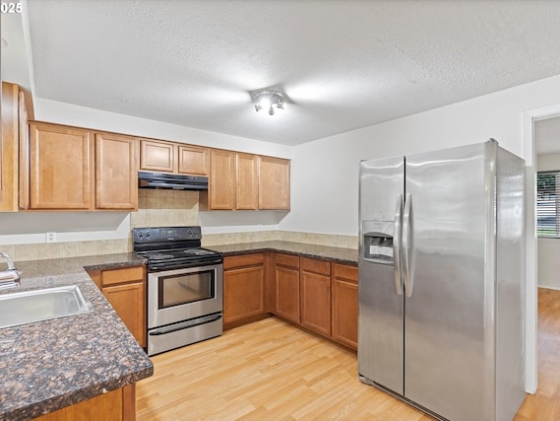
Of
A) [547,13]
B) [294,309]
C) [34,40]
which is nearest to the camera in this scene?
[547,13]

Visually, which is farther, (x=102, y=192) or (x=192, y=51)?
(x=102, y=192)

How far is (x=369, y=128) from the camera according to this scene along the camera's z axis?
11.2 feet

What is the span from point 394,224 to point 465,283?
1.88 ft

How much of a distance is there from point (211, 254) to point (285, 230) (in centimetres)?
153

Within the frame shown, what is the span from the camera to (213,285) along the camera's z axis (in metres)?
3.31

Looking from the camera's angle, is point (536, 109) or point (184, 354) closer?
point (536, 109)

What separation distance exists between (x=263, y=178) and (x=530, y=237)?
290cm

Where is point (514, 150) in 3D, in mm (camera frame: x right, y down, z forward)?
(1816, -465, 2324)

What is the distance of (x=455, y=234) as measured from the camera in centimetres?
187

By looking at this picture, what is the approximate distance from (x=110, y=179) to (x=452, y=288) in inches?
118

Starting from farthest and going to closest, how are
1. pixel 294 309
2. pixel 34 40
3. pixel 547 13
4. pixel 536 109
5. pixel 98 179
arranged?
pixel 294 309
pixel 98 179
pixel 536 109
pixel 34 40
pixel 547 13

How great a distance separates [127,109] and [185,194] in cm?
114

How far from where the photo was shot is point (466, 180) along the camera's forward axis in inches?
71.8

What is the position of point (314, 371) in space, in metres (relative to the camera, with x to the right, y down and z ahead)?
(0.30, 1.36, 2.62)

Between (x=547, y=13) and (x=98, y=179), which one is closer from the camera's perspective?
(x=547, y=13)

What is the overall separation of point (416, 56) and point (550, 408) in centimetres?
254

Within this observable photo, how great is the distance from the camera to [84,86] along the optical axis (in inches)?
95.9

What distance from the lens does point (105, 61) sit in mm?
2034

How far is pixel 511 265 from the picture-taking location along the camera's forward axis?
199 centimetres

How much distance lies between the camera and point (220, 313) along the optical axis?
336cm

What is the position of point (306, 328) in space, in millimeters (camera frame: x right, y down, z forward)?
(301, 1317, 3440)

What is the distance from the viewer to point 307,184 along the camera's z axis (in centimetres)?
422
